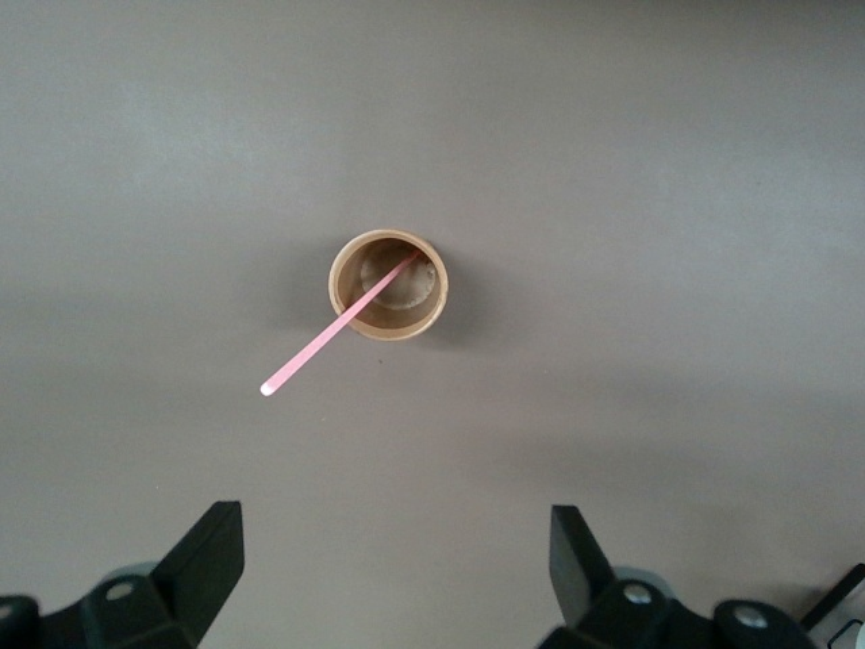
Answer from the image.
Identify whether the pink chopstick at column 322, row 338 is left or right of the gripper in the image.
Left for the pink chopstick at column 322, row 338.

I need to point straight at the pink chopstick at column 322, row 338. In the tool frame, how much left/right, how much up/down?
It's 5.7 centimeters to the left and 3.4 centimeters up.

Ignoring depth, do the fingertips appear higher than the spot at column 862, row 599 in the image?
Yes.

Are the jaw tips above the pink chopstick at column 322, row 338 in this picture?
No.

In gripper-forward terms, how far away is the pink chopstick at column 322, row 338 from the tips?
Something like 16.3 centimeters.

